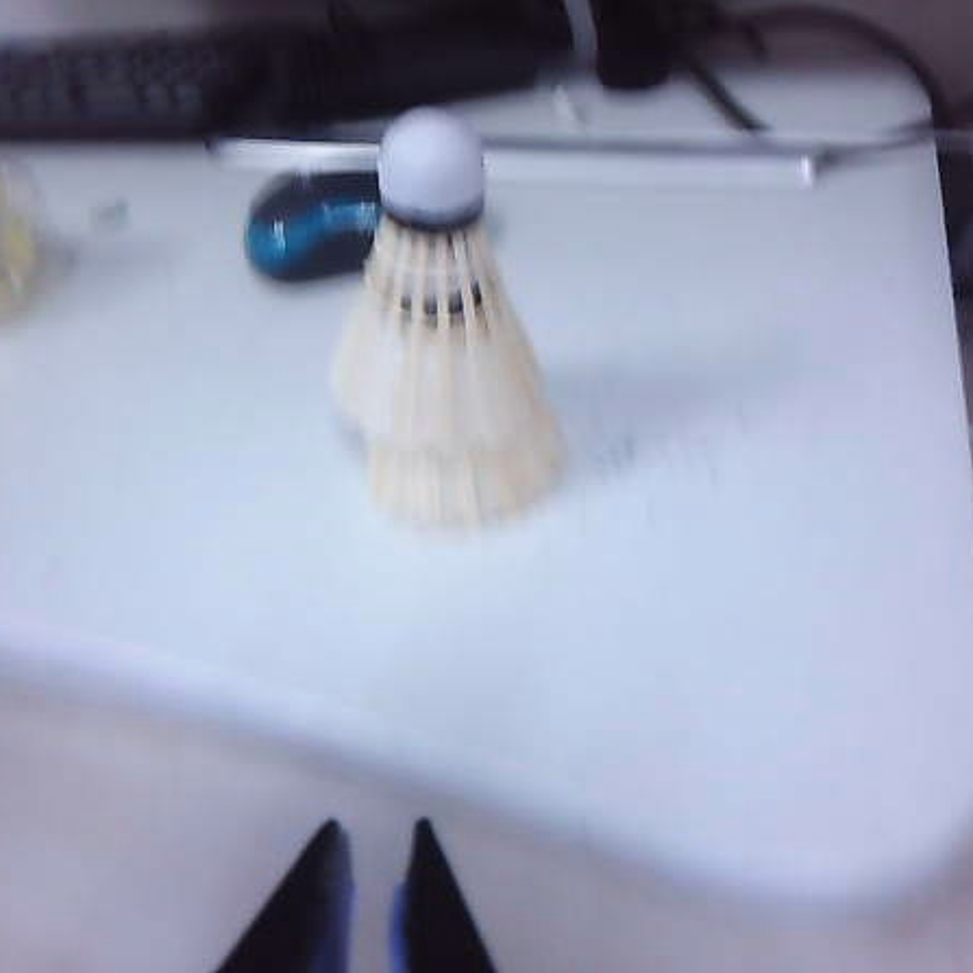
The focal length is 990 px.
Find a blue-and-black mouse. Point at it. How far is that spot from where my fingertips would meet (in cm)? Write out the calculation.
Where the fingertips would meet: pixel (383, 832), depth ≈ 9.6 cm
Blue-and-black mouse: pixel (312, 223), depth ≈ 39.4 cm
Ahead = object depth − fingertip depth = 39.4 − 9.6 = 29.8 cm
Right of the fingertips ≈ -5.6 cm
Down from the fingertips ≈ -12.6 cm
Straight-line distance = √(ahead² + right² + down²) = √(29.8² + (-5.6)² + (-12.6)²) = 32.8 cm
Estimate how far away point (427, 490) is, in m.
0.284
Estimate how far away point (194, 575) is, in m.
0.287
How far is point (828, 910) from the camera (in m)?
0.206
